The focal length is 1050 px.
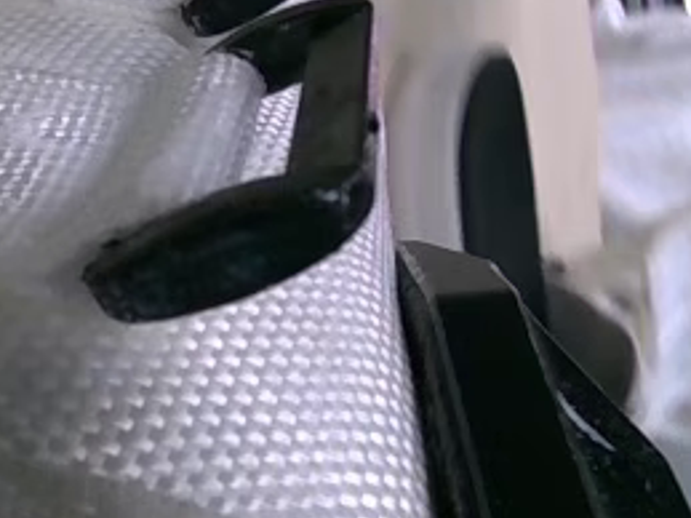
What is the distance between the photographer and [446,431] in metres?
0.063

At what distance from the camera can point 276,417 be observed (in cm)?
5.7

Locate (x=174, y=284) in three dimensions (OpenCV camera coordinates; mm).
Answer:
(-10, 1, 58)

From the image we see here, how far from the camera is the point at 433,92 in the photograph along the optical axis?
290 mm

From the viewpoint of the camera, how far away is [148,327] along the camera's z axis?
0.058 m

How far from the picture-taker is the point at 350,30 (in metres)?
0.080

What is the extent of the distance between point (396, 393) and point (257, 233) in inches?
0.54

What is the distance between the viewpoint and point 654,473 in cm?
6.7

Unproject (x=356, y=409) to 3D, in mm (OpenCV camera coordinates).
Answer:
(0, 9, 60)

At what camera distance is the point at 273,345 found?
6.0 cm

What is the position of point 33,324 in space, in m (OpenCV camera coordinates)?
(-0.017, 0.004, 0.056)

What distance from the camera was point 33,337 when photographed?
0.184 ft

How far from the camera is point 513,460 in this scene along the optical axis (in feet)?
0.205
